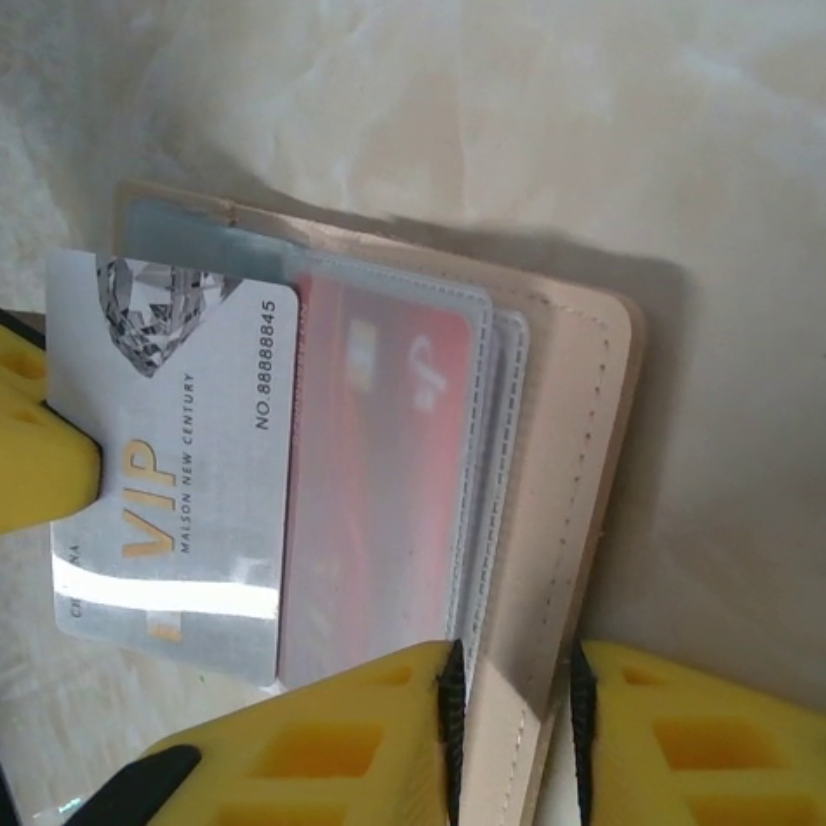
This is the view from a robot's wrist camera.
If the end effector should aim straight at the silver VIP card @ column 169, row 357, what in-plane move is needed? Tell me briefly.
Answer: Move 6.7 cm to the left and 2.5 cm up.
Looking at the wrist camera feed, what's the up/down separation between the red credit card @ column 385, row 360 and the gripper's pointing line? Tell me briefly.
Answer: I'd say 3.3 cm up.
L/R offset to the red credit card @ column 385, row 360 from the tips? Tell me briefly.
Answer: That's 2.1 cm to the left.
